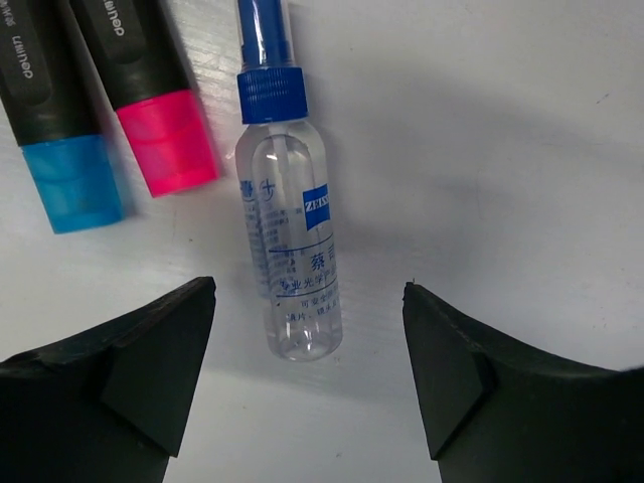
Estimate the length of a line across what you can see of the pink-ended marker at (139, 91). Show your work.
Real size ≈ 2.8 cm
Opposite edges: (111, 103), (187, 72)
Size in pixels = √((187 - 111)² + (103 - 72)²) = 82 px
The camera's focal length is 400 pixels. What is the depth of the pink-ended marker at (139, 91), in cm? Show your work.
Distance from the camera = focal length · real size / size in pixels = 400 · 2.8 / 82 = 13.7 cm
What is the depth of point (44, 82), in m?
0.13
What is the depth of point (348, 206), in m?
0.17
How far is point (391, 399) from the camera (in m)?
0.20
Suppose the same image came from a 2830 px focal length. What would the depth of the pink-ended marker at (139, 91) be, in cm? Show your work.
Distance from the camera = focal length · real size / size in pixels = 2830 · 2.8 / 82 = 96.6 cm
